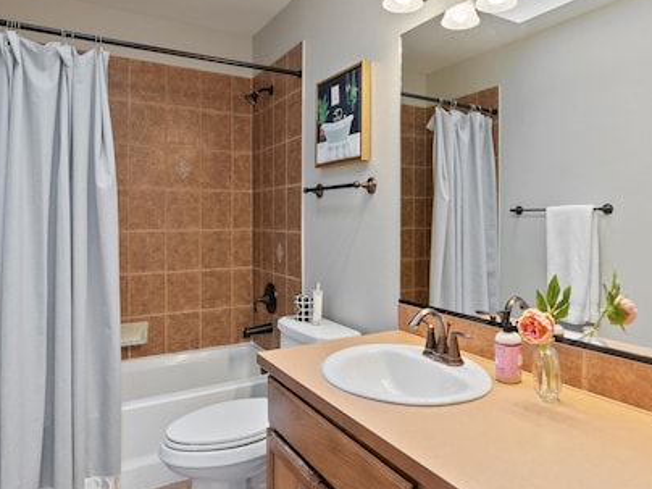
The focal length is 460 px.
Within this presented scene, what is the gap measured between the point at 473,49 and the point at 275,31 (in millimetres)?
1665

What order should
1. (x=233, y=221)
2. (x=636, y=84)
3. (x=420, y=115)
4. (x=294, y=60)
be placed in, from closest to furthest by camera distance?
1. (x=636, y=84)
2. (x=420, y=115)
3. (x=294, y=60)
4. (x=233, y=221)

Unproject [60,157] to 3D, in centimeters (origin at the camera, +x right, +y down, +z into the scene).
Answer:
(-118, -40, 210)

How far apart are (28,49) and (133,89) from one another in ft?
2.35

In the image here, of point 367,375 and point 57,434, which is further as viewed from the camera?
point 57,434

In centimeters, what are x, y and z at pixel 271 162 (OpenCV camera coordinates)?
(-32, -51, 281)

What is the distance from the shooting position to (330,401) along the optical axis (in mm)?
1090

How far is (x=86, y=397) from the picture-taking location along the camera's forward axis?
2.15m

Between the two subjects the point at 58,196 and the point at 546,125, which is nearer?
the point at 546,125

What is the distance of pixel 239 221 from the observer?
10.2 ft

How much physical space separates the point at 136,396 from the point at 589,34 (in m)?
2.74

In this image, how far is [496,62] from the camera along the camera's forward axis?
1364mm

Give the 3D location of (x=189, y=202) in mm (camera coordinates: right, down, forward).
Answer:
(-850, -273, 2932)

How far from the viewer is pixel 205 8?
2624mm

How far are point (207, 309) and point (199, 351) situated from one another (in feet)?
0.85

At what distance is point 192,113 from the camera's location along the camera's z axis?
2.91 meters

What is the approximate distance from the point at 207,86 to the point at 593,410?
2750 mm

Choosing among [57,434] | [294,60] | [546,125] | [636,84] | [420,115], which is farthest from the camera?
[294,60]

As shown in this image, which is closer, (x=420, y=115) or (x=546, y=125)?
(x=546, y=125)

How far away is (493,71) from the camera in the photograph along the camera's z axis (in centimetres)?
138

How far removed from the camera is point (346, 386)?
1.15 m

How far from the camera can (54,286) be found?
2.12 meters

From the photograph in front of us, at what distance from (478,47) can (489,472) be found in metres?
1.23
